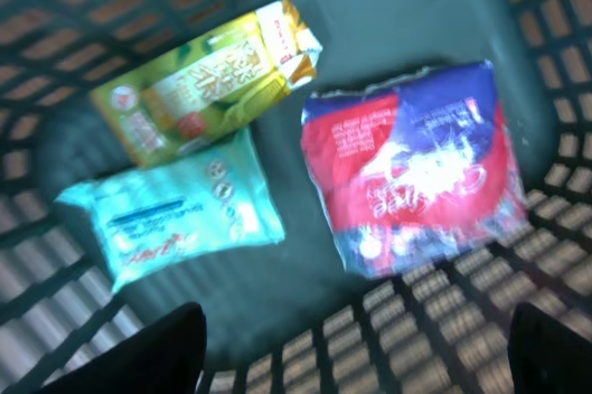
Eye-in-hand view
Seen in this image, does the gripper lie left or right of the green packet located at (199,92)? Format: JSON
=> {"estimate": "right"}
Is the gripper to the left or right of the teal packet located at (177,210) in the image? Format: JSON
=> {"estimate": "right"}
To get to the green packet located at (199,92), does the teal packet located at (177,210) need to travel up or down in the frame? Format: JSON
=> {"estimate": "up"}
